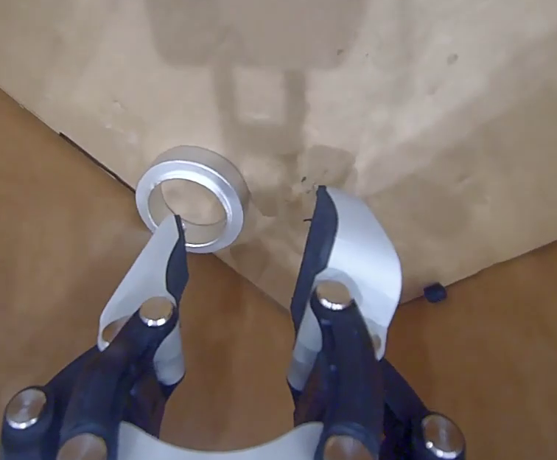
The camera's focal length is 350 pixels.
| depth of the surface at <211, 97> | 0.13 meters |
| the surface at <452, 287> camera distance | 0.18 meters |
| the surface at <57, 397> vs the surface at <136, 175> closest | the surface at <57, 397> |
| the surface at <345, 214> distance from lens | 0.11 meters |
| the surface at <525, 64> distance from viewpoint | 0.11 meters |
